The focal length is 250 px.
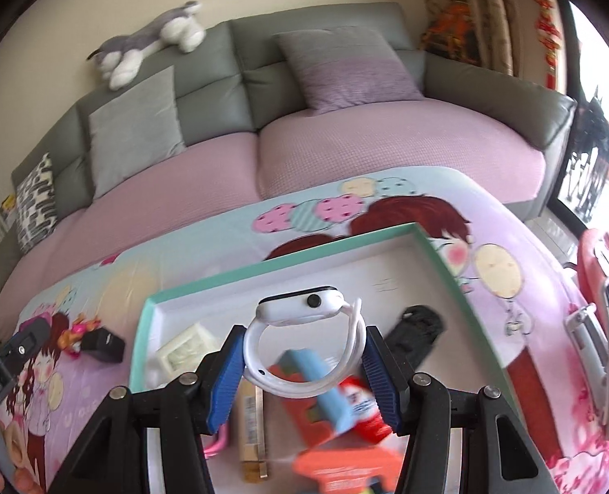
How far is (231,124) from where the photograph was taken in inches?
31.50

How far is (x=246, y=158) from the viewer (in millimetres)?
596

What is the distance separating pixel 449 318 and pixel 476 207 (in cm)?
17.1

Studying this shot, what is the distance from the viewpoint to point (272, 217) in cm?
33.1

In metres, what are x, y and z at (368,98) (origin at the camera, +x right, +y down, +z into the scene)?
(0.198, -0.468, 0.670)

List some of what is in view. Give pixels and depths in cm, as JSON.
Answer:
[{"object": "tray", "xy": [281, 263], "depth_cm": 23.3}, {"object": "cloth", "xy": [501, 263], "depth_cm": 19.6}, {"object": "white smartwatch", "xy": [304, 310], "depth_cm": 9.9}]

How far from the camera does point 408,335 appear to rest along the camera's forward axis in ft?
0.51

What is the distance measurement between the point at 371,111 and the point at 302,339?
638 mm

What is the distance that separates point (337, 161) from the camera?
17.06 inches

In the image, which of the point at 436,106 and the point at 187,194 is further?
the point at 436,106

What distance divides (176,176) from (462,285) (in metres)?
0.62

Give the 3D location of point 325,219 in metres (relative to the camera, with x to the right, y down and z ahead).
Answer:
(0.025, -0.033, 0.302)

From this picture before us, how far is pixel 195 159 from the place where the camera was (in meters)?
0.62

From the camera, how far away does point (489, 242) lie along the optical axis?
0.715 ft

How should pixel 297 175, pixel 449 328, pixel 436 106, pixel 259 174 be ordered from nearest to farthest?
pixel 449 328
pixel 297 175
pixel 259 174
pixel 436 106

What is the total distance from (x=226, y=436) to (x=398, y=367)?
14.4cm

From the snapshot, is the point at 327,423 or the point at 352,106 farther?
the point at 352,106

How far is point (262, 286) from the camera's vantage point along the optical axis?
241mm
